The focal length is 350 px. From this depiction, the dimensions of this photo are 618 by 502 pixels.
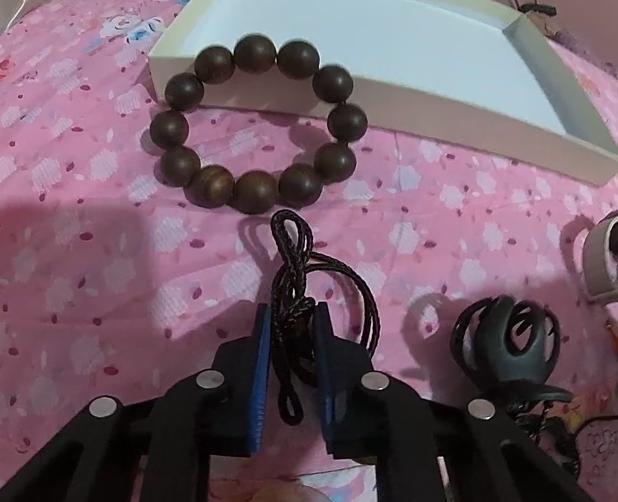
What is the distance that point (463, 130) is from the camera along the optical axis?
18.1cm

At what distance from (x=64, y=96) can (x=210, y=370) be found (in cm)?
19.3

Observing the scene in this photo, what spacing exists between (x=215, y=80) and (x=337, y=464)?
169 millimetres

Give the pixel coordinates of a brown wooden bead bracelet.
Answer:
(255, 124)

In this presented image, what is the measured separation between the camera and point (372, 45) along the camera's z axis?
9.24 inches

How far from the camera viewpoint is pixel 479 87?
23.2 centimetres

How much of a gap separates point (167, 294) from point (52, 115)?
0.445 ft

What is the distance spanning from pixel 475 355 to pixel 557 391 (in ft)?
0.118

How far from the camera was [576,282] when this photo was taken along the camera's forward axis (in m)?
0.160

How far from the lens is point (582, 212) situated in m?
0.188

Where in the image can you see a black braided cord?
[292, 276]

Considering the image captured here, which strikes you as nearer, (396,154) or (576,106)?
(396,154)

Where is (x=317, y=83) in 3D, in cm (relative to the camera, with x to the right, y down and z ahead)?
(0.4, -7.5, 14.4)

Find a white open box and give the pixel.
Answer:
[404,39]

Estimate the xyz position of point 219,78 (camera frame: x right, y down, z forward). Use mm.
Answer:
(-40, -78, 142)

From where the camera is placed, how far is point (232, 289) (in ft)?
0.448

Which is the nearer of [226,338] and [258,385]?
[258,385]

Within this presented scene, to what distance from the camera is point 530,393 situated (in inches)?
3.69

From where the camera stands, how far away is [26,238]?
125 millimetres

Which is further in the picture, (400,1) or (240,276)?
(400,1)
